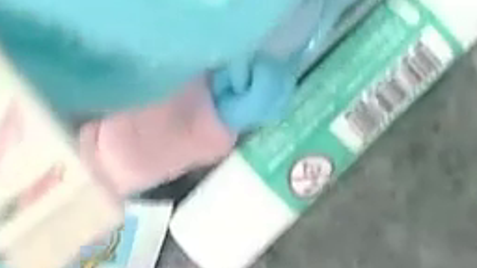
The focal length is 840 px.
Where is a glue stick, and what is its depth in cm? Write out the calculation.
Pixel: (446, 4)
Opposite edges: (303, 80), (370, 145)
Span in the image = sqrt((370 - 303)^2 + (145 - 80)^2) = 93 px
Physical span: about 1.9 cm
Depth = focal length * physical span / span in the image = 840 * 1.9 / 93 = 17.2 cm
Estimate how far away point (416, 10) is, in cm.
16.6
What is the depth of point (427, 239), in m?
0.195
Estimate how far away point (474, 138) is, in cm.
19.0
